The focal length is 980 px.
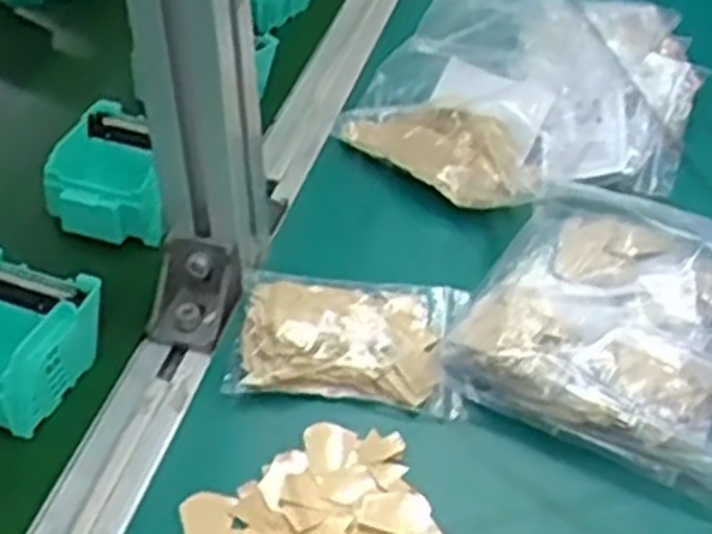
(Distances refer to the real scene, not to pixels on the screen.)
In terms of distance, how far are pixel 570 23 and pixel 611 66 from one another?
38 mm

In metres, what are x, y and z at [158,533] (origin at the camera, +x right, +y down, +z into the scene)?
(-0.084, 0.114, 0.427)

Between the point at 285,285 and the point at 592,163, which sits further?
the point at 592,163

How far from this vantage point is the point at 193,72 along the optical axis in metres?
0.440

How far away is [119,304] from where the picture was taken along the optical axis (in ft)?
1.707

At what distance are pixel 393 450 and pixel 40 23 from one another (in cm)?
47.5

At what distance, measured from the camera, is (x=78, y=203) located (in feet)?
1.810

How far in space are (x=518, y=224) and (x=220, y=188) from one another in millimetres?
183

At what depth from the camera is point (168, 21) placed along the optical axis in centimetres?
42.6

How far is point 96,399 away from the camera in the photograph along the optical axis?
48.8 cm

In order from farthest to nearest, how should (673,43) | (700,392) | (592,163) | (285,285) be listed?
(673,43), (592,163), (285,285), (700,392)

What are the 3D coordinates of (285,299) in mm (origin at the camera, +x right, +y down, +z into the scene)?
(-35, 16, 496)

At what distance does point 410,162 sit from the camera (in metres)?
0.581

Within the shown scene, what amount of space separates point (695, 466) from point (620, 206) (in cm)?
16.9

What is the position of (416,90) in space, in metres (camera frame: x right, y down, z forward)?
(0.038, -0.113, 0.628)

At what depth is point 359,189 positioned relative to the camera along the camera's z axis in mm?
592

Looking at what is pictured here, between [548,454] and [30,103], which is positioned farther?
[30,103]

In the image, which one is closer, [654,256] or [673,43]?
[654,256]

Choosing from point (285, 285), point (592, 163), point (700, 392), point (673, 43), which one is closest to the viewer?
point (700, 392)

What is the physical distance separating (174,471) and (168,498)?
0.014 metres

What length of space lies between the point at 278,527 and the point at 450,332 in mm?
132

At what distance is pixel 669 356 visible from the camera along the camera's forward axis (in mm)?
451

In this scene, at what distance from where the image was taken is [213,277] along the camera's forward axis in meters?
0.515
